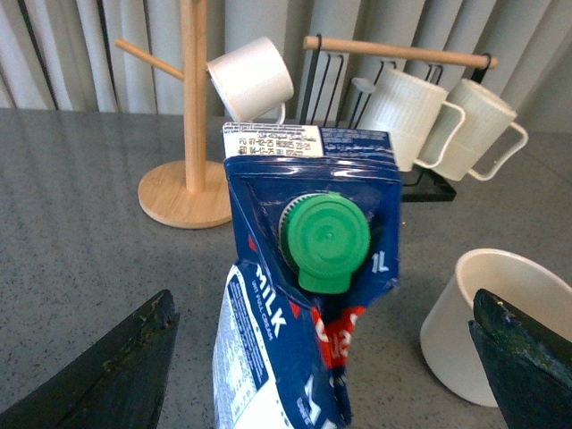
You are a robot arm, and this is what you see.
If they were matching objects, which would take up fewer pixels in this wrist-camera shot, the green cap seen at (x=326, y=239) or the wooden mug tree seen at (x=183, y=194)? the wooden mug tree
Suppose the green cap seen at (x=326, y=239) stays put and the wooden mug tree gets nudged away from it. Seen from the camera, does the wooden mug tree slide right or left? left
If the green cap seen at (x=326, y=239) and the wooden mug tree were packed in a box in reverse order from how the photo shows them, which side would the green cap seen at (x=326, y=239) be on, left or right? left
After exchanging the positions of the wooden mug tree and the green cap seen at (x=326, y=239), would the camera see the green cap seen at (x=326, y=239) as the nearer of the two? no
